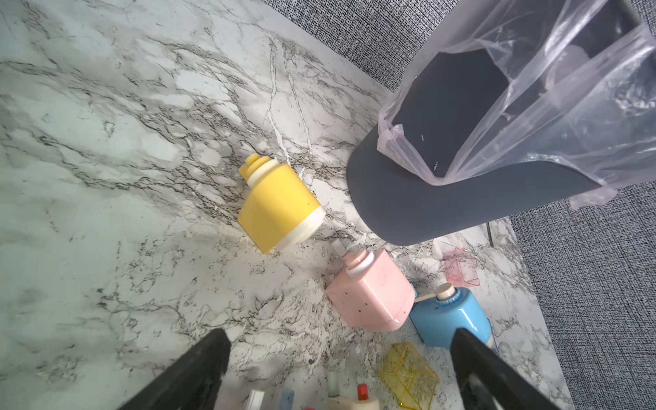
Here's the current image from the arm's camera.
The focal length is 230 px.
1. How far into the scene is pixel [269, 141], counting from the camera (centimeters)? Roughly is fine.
30 cm
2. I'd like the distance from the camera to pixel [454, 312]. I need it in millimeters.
279 mm
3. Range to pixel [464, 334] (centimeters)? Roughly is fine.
9 cm
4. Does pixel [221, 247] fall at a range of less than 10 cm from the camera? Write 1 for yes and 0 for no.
0
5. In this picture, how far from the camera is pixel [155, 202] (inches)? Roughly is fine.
8 in
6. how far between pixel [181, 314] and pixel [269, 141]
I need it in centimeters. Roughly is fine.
20 cm
